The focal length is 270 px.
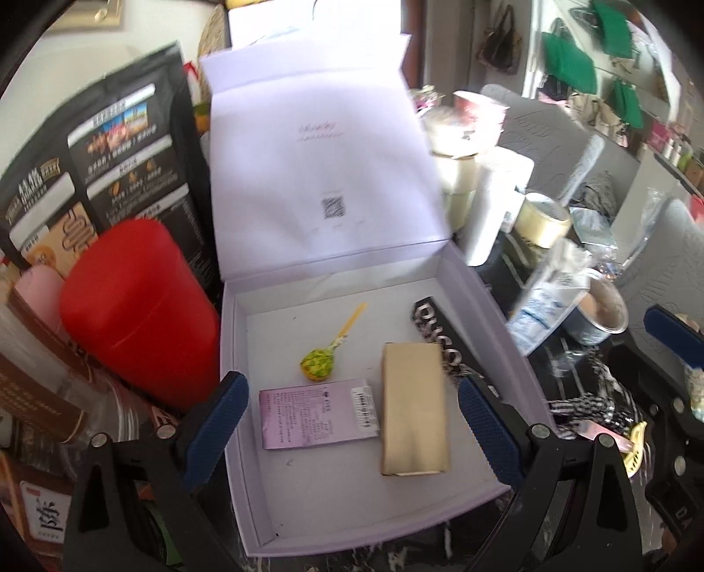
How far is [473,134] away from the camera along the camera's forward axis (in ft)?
0.756

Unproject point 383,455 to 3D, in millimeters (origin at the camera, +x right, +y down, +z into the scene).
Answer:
(22, 107, 162)

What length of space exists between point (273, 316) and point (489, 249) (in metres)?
0.264

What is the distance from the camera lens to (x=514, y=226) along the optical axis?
368 millimetres

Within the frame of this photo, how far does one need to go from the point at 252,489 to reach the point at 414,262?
0.816ft

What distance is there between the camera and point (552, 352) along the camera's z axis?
0.235 meters

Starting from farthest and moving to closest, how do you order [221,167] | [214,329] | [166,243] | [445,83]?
[445,83], [221,167], [214,329], [166,243]

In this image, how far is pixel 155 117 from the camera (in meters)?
0.139

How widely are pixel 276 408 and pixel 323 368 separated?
0.050 m

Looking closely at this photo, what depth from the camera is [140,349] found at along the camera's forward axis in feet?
0.405

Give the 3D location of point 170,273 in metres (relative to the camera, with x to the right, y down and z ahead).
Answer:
(-0.110, -0.015, 0.137)

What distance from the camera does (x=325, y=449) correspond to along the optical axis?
190mm

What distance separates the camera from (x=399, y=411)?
172mm

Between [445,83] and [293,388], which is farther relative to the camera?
[445,83]

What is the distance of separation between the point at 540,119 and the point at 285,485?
82.4cm

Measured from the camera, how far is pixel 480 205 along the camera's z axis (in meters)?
0.253

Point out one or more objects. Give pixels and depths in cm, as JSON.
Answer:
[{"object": "lavender box", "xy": [233, 352], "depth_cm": 20.4}, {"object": "gold box", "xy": [413, 409], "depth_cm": 17.2}]

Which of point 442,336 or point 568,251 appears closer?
point 568,251
